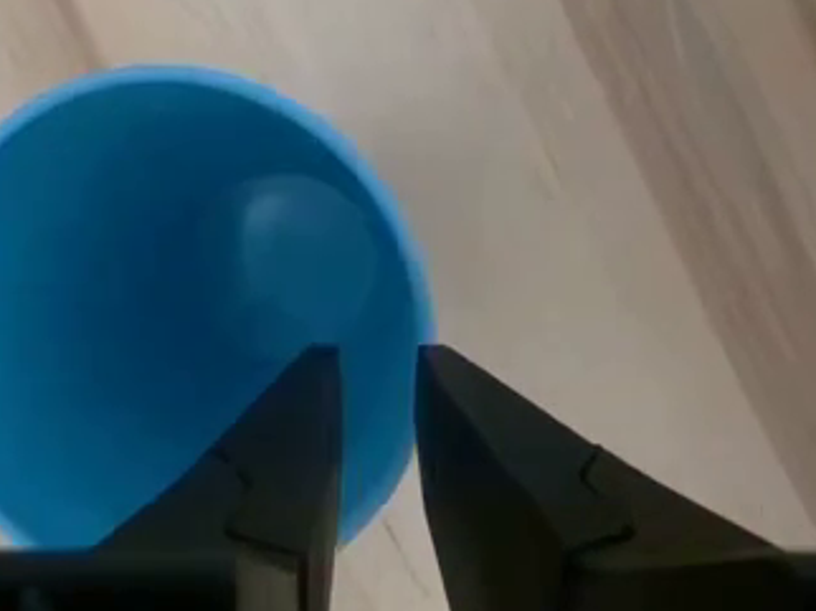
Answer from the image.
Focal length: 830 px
1. Does the end effector have to travel left to line up with the blue cup? (yes/no)
yes
2. how far forward must the claw go to be level with the blue cup
A rough figure will do. Say it as you would aloud.
eighty-nine millimetres
